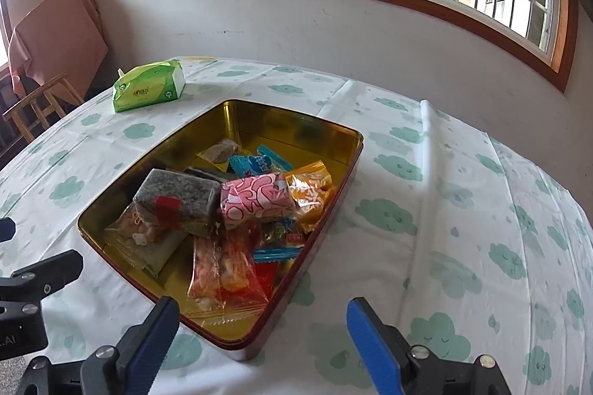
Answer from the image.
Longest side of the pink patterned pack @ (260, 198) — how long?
approximately 1.9 in
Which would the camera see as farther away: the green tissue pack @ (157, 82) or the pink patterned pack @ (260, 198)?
the green tissue pack
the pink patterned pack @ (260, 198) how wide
approximately 1.3 in
